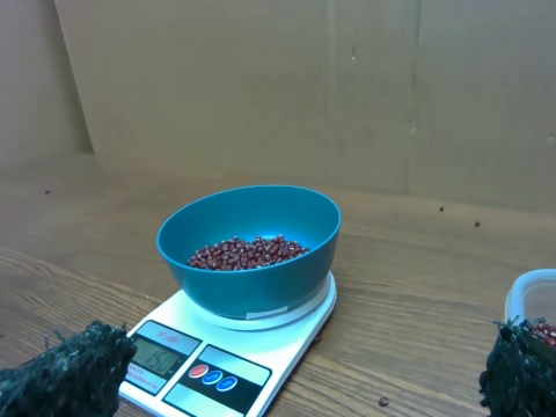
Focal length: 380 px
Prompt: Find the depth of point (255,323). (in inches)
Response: Roughly 13 inches

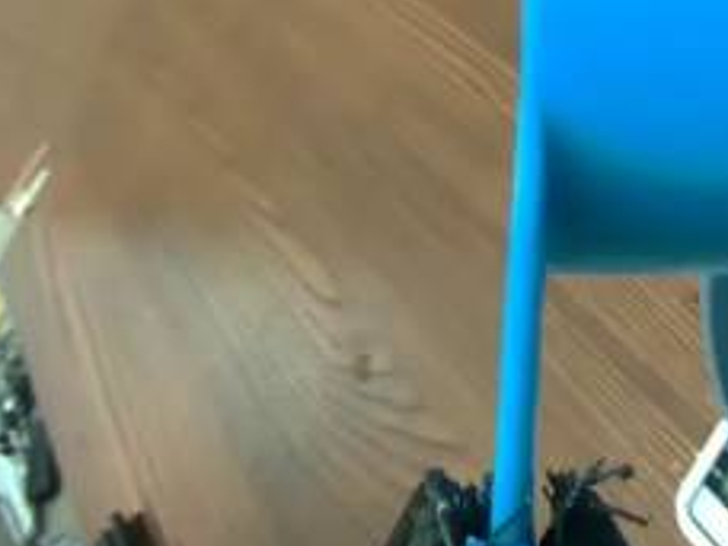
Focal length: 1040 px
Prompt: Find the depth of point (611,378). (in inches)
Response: Roughly 17 inches

